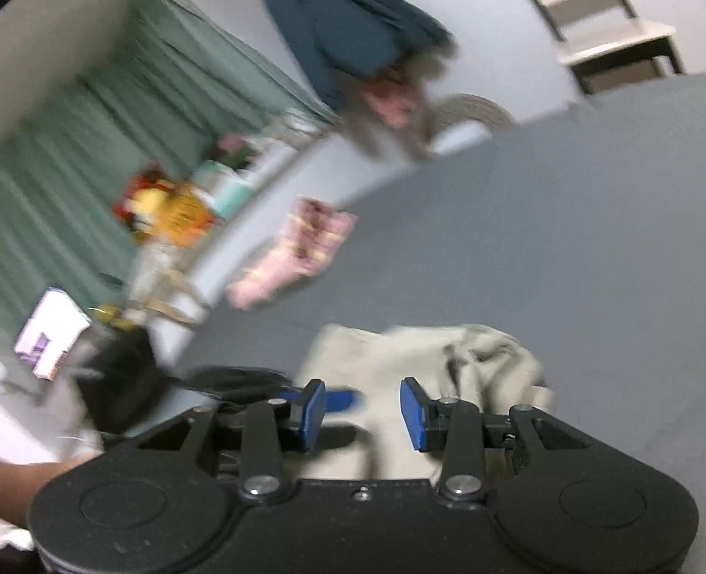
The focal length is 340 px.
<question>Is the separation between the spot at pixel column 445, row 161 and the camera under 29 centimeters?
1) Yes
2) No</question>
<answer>2</answer>
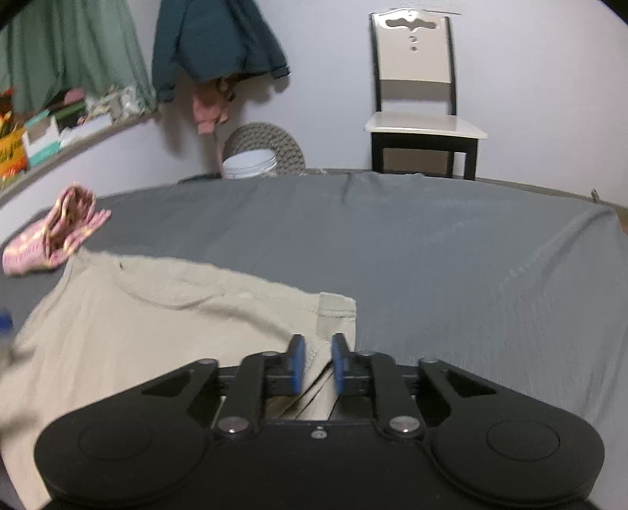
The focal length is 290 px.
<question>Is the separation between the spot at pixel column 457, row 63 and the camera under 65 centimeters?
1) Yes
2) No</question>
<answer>2</answer>
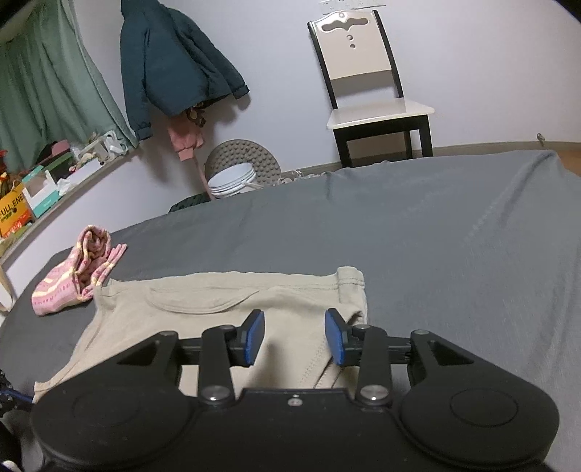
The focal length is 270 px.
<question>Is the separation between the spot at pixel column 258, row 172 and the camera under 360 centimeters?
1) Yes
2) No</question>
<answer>1</answer>
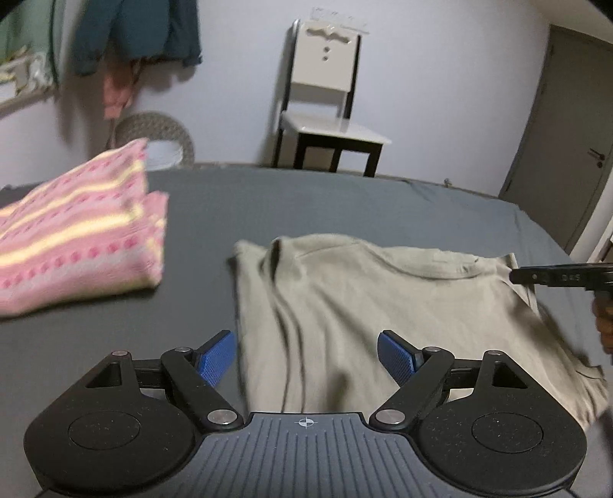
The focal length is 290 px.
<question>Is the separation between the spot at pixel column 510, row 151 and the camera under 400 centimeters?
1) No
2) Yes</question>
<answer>2</answer>
